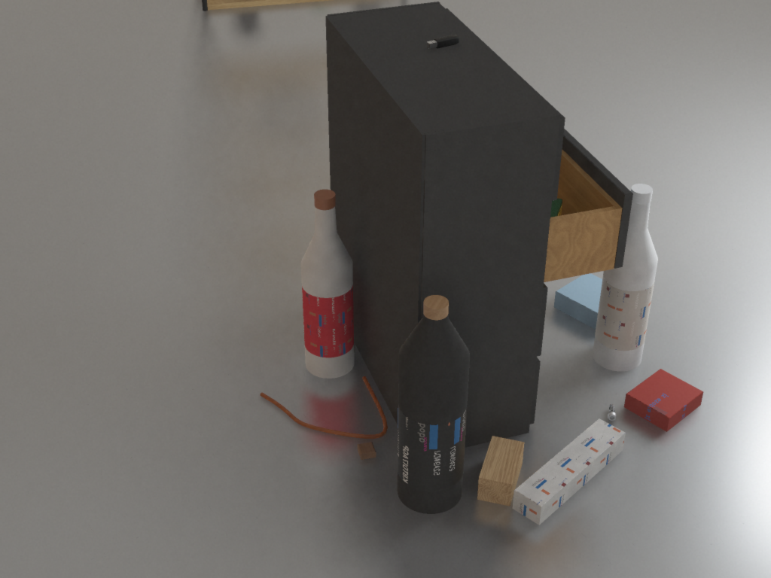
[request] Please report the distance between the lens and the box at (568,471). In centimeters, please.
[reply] Approx. 150 centimeters
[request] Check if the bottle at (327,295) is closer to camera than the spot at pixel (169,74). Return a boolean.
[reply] True
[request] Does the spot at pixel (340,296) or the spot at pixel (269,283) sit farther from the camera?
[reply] The spot at pixel (269,283)
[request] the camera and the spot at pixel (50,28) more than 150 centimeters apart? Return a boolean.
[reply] True
